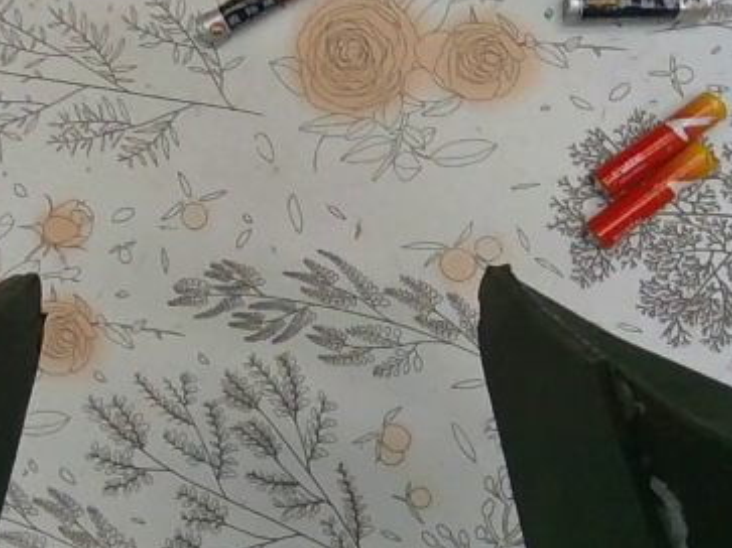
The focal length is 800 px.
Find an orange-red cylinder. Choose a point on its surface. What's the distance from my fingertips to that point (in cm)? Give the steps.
Where the fingertips would meet: pixel (259, 294), depth ≈ 14.9 cm
Orange-red cylinder: pixel (658, 144), depth ≈ 23.9 cm
Ahead = object depth - fingertip depth = 23.9 - 14.9 = 9.0 cm
Right of the fingertips ≈ 12.0 cm
Down from the fingertips ≈ -3.4 cm
Distance = sqrt(ahead^2 + right^2 + down^2) = sqrt(9.0^2 + 12.0^2 + (-3.4)^2) = 15.4 cm
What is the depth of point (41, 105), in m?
0.283
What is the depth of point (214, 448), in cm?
26.7
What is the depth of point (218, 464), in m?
0.266
